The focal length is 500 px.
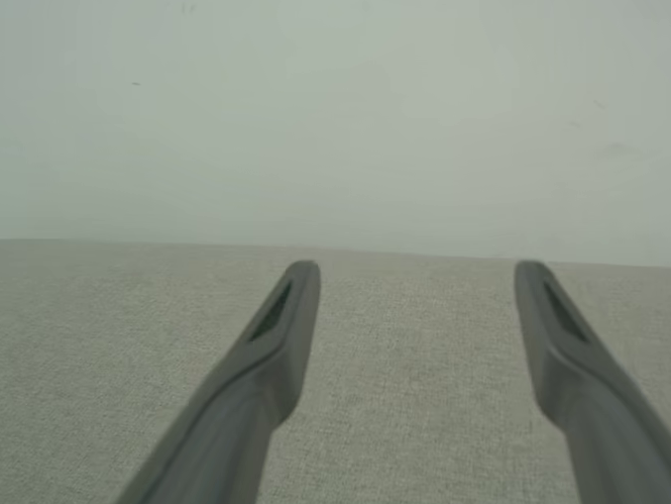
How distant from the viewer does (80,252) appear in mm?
611

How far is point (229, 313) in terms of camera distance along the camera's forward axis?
41.7cm

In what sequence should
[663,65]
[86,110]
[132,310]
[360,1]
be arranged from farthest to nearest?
[86,110], [360,1], [663,65], [132,310]

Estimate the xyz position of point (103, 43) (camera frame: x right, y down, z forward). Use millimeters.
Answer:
(-322, -292, 735)

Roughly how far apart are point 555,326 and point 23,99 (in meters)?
0.937

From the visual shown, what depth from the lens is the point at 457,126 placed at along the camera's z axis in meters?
0.616

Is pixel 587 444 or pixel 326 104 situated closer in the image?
pixel 587 444

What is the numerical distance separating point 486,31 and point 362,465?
1.658ft

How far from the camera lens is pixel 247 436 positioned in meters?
0.075

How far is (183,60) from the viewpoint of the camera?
2.308 feet

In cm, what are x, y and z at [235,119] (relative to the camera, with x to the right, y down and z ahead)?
(-13.7, -18.6, 71.4)

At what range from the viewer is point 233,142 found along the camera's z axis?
0.730m

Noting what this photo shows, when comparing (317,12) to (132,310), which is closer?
(132,310)

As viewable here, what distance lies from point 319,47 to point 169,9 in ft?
0.694

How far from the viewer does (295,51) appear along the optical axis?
2.117ft

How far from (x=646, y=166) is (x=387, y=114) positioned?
0.332 metres

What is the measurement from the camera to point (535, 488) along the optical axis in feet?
0.762

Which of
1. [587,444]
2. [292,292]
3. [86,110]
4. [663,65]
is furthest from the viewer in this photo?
[86,110]

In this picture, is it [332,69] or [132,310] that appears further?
[332,69]

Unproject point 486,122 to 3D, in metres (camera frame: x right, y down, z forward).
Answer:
(0.190, -0.165, 0.603)

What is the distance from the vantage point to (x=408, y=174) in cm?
66.4

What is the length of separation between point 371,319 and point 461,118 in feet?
1.133

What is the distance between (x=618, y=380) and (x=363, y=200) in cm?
63.6
